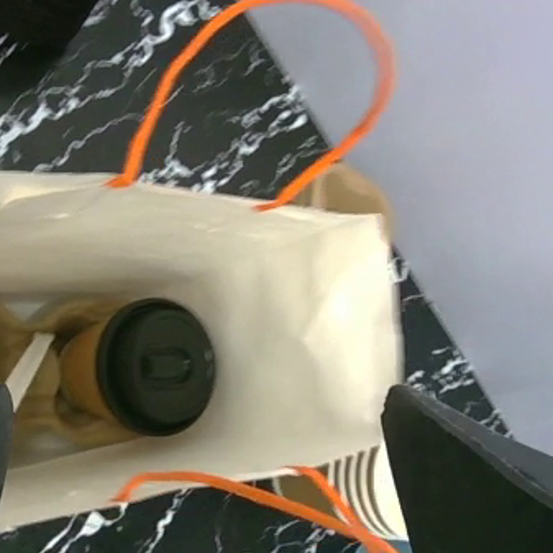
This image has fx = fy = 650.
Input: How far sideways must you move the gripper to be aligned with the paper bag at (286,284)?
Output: 4.9 cm right
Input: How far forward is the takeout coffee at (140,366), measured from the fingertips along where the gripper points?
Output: 14.7 cm
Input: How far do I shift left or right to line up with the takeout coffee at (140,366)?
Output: 3.6 cm left
